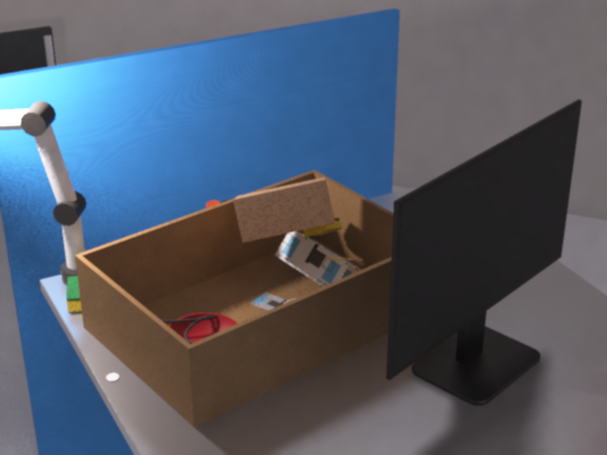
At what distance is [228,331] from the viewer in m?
1.904

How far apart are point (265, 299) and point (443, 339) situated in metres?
0.476

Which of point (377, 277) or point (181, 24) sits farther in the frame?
point (181, 24)

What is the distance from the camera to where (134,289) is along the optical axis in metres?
2.247

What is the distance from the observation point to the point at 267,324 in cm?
196.0

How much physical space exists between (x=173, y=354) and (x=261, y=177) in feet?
3.314

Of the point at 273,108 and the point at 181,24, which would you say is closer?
the point at 273,108

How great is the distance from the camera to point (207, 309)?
226.6cm

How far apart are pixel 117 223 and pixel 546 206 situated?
111.7 centimetres

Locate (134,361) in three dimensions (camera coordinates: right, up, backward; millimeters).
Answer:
(-319, -253, -2062)

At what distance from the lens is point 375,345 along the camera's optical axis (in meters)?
2.158

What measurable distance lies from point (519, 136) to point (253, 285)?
70.6 cm

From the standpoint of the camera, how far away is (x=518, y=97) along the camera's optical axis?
444.9cm

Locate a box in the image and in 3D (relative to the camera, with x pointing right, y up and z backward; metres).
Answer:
[284,209], at (-0.038, 0.035, -2.156)

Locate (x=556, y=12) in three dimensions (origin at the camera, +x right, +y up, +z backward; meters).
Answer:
(0.977, 0.830, -4.236)

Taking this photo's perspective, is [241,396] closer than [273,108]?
Yes

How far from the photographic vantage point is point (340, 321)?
6.848 feet

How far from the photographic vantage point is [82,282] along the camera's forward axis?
84.46 inches
